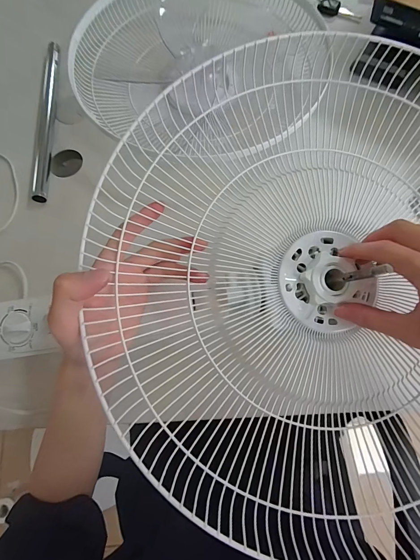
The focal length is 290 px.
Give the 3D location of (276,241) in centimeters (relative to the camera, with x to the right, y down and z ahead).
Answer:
(6.7, -3.9, 28.7)

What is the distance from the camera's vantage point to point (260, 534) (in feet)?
0.716

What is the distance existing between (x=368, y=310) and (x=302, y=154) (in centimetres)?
17.2

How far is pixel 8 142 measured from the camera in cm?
76.2

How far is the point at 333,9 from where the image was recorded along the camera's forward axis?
1.929ft

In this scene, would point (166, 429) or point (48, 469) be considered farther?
point (48, 469)

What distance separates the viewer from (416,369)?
281 mm

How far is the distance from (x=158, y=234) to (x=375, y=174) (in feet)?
0.782

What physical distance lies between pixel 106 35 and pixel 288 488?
2.494 ft

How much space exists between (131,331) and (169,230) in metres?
0.105

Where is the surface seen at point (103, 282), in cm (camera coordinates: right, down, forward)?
(-7.8, 0.2, 21.0)

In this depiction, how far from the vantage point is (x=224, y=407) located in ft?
0.857

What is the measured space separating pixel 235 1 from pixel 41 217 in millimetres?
561

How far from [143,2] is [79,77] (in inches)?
8.56

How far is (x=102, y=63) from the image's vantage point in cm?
53.6

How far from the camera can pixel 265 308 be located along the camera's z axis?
0.279 meters

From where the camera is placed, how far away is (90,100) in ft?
1.646

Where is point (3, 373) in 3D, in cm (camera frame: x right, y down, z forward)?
(-30.3, 13.8, 42.0)

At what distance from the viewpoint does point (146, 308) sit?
0.869 feet

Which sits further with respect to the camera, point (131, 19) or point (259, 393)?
point (131, 19)

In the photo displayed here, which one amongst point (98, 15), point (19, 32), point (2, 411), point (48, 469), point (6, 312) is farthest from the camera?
point (19, 32)

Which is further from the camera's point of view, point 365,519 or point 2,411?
point 2,411

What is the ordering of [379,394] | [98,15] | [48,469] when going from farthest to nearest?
[98,15] > [48,469] > [379,394]
